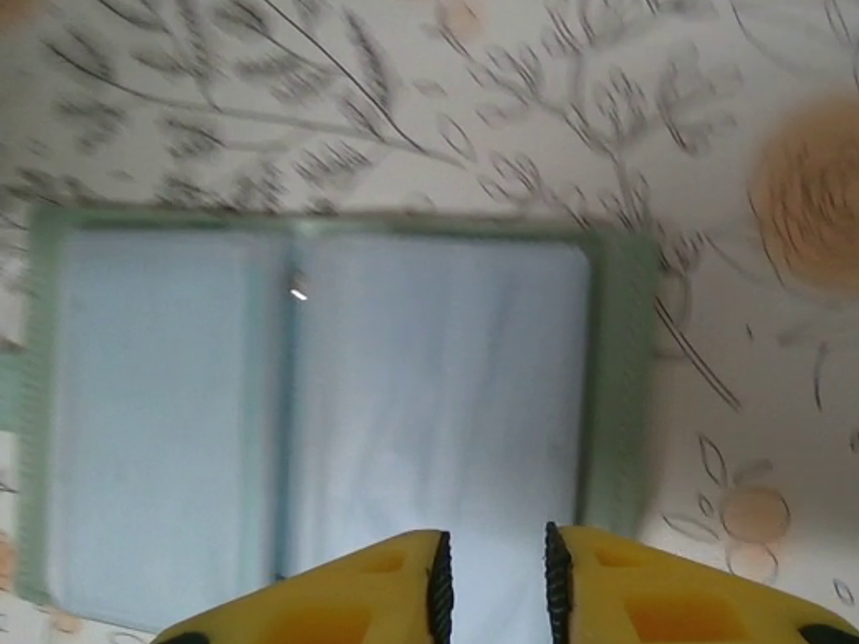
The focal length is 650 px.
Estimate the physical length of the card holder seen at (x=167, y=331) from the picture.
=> 9.8 centimetres
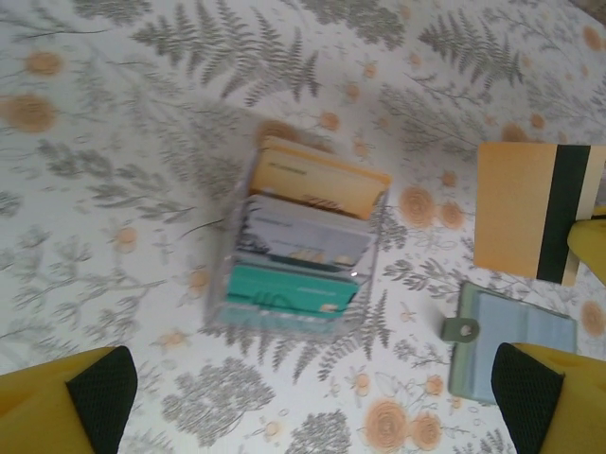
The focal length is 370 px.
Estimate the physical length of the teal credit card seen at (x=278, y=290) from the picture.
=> 8.5 centimetres
